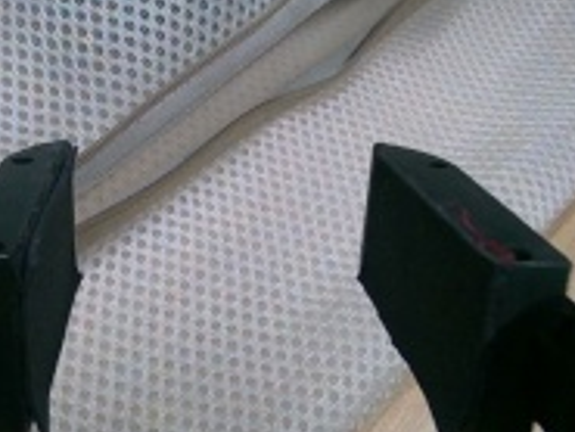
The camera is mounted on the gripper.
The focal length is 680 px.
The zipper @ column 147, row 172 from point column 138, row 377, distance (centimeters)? ~5.4 centimeters
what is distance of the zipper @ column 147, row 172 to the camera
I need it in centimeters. Around 17.5 centimeters.
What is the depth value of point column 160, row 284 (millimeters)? It's about 161 millimeters away.
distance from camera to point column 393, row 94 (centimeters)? 22.1 centimeters from the camera.
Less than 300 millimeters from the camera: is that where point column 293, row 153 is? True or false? true
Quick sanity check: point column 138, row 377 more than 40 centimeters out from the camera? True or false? false
